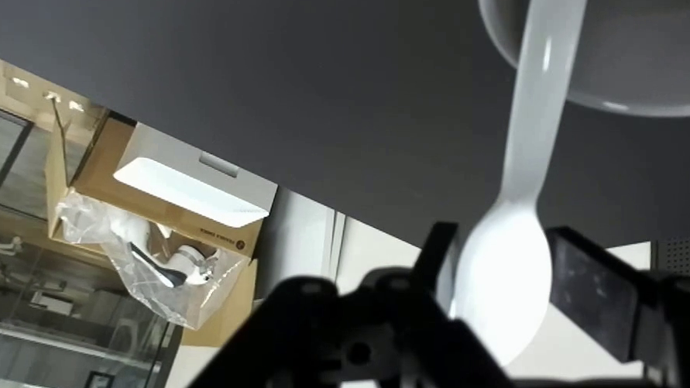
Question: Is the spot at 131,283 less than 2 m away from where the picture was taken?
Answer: No.

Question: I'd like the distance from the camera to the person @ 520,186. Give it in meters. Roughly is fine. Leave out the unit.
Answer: Not visible.

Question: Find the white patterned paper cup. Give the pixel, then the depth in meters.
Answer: Not in this picture.

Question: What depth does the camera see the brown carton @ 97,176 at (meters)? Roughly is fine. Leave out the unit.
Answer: 1.7

